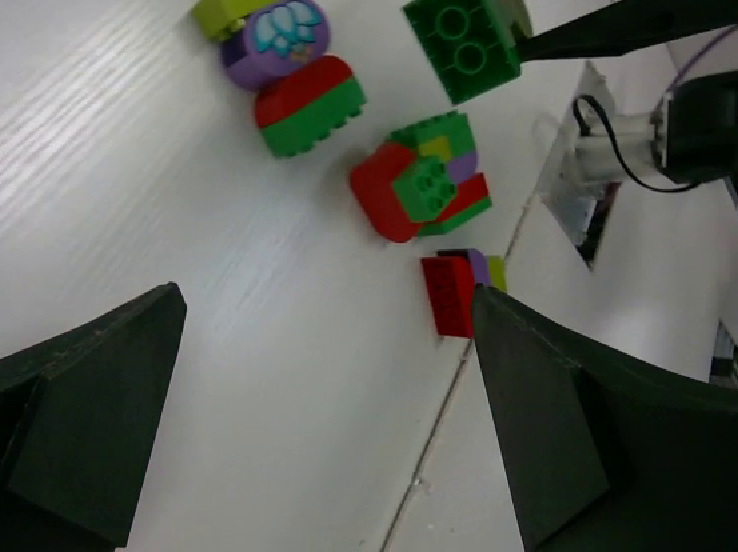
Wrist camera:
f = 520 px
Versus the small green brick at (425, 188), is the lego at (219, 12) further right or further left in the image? left
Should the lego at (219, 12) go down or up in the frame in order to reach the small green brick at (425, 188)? down
